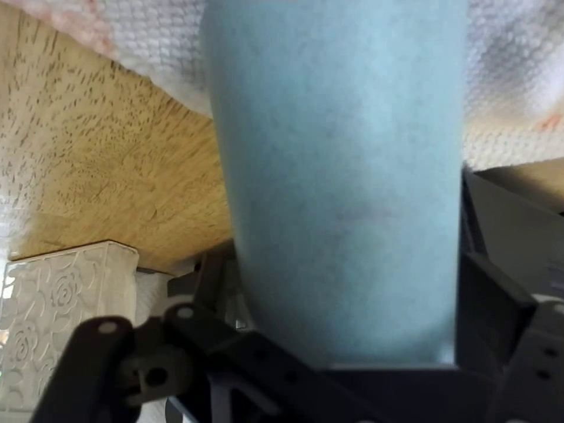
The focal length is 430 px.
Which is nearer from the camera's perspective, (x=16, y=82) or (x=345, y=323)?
(x=345, y=323)

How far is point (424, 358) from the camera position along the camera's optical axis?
0.123 m

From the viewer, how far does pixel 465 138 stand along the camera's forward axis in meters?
0.243

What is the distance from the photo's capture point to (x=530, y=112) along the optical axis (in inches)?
8.52

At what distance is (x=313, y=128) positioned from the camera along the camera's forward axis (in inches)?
4.31

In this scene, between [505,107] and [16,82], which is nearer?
[16,82]

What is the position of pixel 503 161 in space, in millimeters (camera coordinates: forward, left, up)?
(245, -123, 28)

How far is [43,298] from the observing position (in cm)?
42.8

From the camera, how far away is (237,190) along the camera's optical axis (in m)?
0.128

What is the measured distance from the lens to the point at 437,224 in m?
0.120

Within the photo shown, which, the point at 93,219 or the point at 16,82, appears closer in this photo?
the point at 16,82

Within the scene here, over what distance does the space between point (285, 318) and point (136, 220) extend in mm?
278

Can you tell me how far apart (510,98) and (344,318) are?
0.150m

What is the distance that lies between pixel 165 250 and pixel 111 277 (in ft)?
0.224

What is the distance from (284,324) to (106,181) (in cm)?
21.5

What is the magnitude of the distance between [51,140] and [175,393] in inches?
7.30

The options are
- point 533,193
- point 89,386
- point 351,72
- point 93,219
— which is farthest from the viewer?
point 93,219

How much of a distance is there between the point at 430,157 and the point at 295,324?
2.32 inches

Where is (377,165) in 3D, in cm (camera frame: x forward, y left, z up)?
(11.1, -2.4, 1.2)

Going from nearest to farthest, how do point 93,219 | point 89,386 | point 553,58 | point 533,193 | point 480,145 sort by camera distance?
1. point 89,386
2. point 553,58
3. point 480,145
4. point 533,193
5. point 93,219

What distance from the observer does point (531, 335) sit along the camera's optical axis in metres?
0.099

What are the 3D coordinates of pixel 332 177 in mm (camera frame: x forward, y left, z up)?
(111, -13, 9)

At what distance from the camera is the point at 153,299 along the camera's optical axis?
51.8cm
